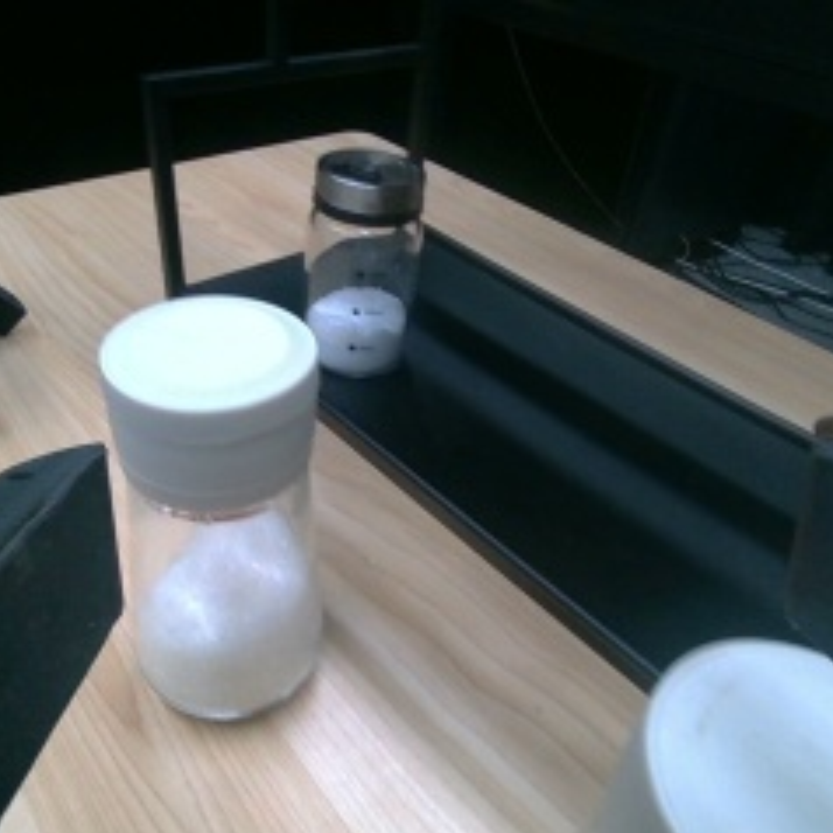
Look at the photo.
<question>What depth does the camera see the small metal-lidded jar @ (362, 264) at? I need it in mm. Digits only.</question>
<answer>346</answer>
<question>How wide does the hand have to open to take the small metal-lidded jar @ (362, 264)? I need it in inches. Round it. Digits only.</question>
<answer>2</answer>
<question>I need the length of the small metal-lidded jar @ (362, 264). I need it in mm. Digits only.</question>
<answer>106</answer>
